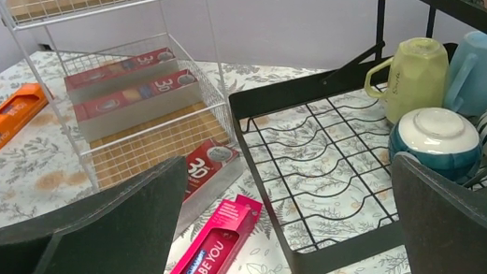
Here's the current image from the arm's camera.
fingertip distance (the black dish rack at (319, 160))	365 millimeters
